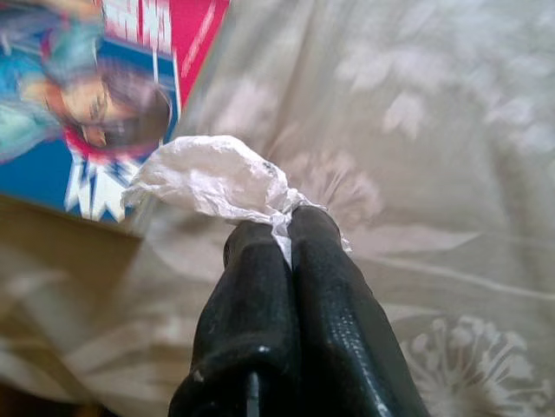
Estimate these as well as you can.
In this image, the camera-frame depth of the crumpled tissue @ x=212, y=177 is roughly 0.107 m.
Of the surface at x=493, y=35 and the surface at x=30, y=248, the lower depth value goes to the surface at x=30, y=248.
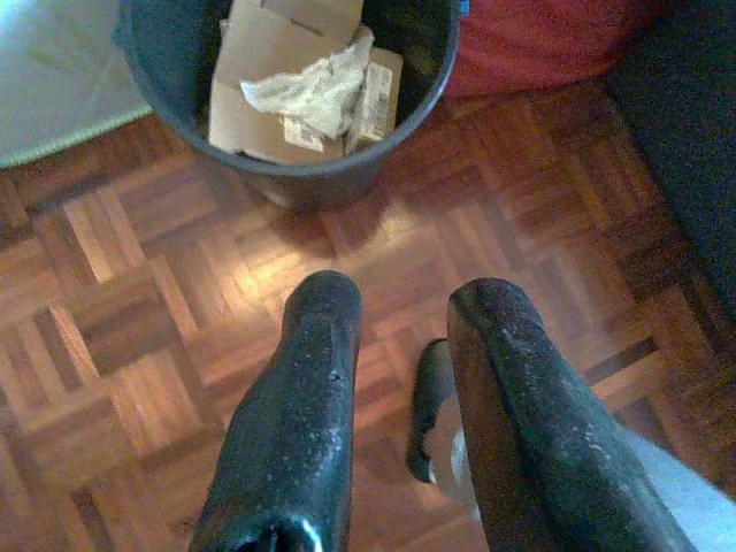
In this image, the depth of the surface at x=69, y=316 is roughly 0.630 m.
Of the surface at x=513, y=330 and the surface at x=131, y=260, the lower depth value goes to the surface at x=513, y=330.
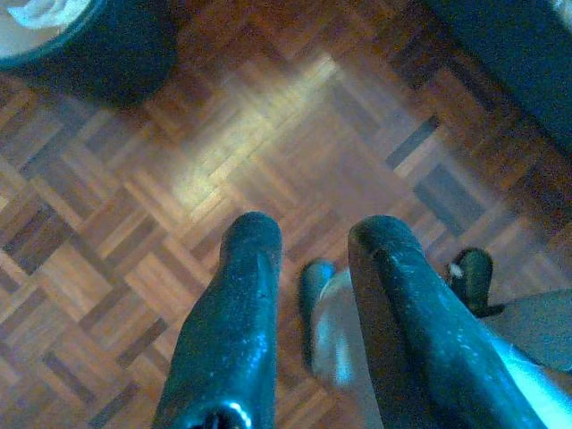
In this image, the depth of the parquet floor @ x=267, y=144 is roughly 0.634 m.
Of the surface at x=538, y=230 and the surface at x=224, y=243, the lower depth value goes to the surface at x=224, y=243.
